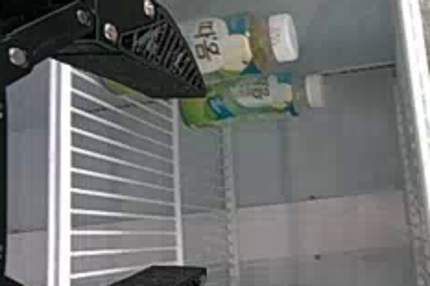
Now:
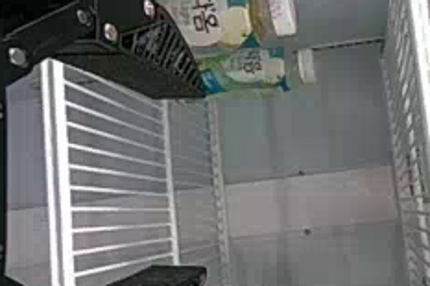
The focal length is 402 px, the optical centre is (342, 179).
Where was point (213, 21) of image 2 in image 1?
[214, 49]
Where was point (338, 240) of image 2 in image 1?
[349, 267]
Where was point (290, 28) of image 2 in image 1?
[290, 54]
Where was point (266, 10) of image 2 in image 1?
[266, 37]
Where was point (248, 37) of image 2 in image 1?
[248, 64]
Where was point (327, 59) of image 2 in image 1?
[339, 85]
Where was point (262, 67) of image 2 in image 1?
[270, 92]
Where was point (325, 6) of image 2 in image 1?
[334, 32]
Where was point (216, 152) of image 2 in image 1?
[229, 176]
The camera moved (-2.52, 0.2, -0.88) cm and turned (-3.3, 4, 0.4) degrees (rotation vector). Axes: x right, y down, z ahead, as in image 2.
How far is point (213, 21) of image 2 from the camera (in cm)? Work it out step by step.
Match in image 1: (214, 49)
Lens distortion: small
With the camera's turn undone = (214, 49) rotated by (3.3, -4, -0.4) degrees = (178, 20)
Parallax in x = 178 - 213 = -35 px
Pixels from centre = 178 - 342 = -164 px
Depth = (focal length * move right - pixels from centre * move ahead) / parallax = (402 * (-2.52) - (-164) * (-0.88)) / (-35) = (-1013.04 - 144.32) / (-35) = -1157.36 / (-35) = 33.1 cm
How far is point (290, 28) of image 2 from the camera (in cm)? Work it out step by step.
Match in image 1: (290, 54)
Lens distortion: small
With the camera's turn undone = (290, 54) rotated by (3.3, -4, -0.4) degrees = (259, 27)
Parallax in x = 259 - 290 = -31 px
Pixels from centre = 259 - 342 = -83 px
Depth = (focal length * move right - pixels from centre * move ahead) / parallax = (402 * (-2.52) - (-83) * (-0.88)) / (-31) = (-1013.04 - 73.04) / (-31) = -1086.08 / (-31) = 35.0 cm
